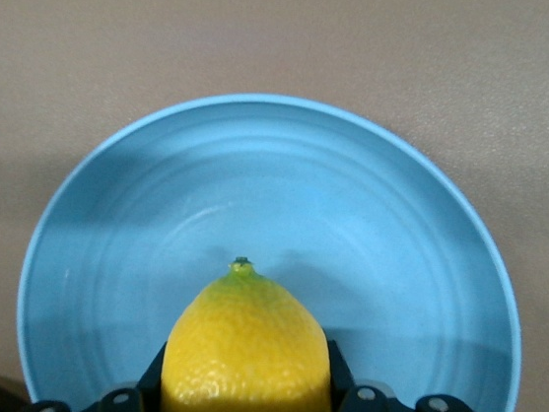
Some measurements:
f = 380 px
Of the lemon near <245, 368> and pixel <454, 364>, the lower depth value goes to the lemon near <245, 368>.
Of pixel <305, 372> and pixel <334, 243>, the lower depth value goes to pixel <305, 372>.
The distance from the lemon near <245, 368> to pixel <520, 321> is 122 millimeters.
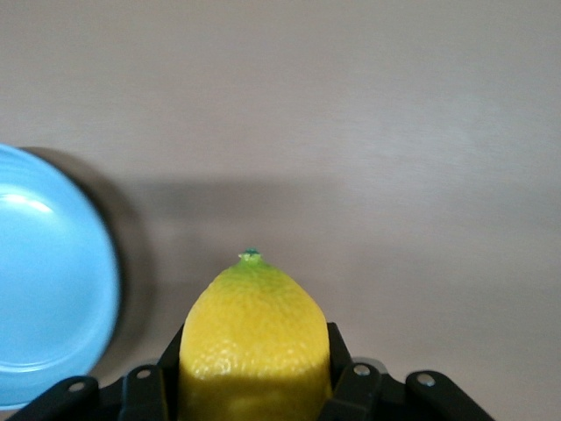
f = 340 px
Of the lemon near <252, 338> and the blue plate near <48, 281>, the lower depth value goes to the lemon.
Of pixel <452, 388> and pixel <86, 19>, the lower depth value goes to pixel <452, 388>.
The distance from the blue plate near <48, 281> to the lemon near <252, 338> is 224 millimeters.
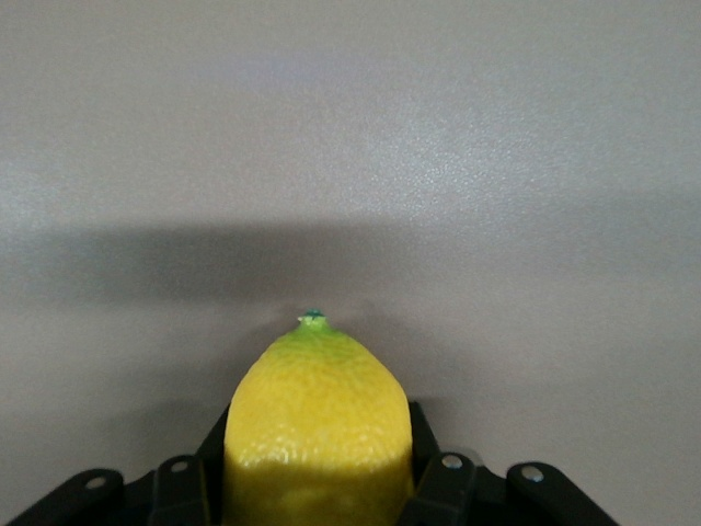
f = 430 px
Of pixel <546, 298> and the lemon near <318, 433>, the lower depth value goes to the lemon near <318, 433>.
The distance from pixel <434, 106> to pixel <371, 364> is 90 millimeters.
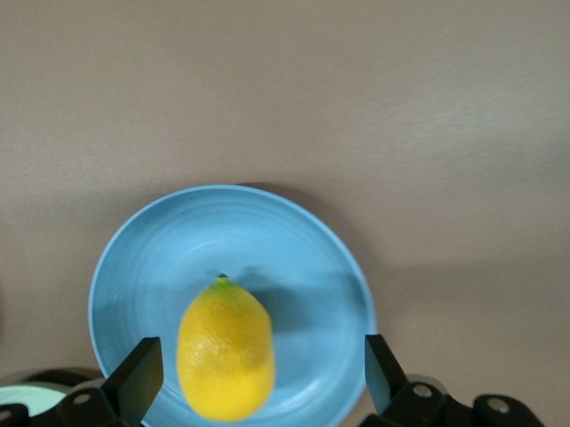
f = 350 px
Of the lemon near <227, 350> and the blue plate near <294, 258>, the lower depth value goes to the lemon.
The distance from the lemon near <227, 350> to the blue plate near <294, 258> is 76 millimeters.
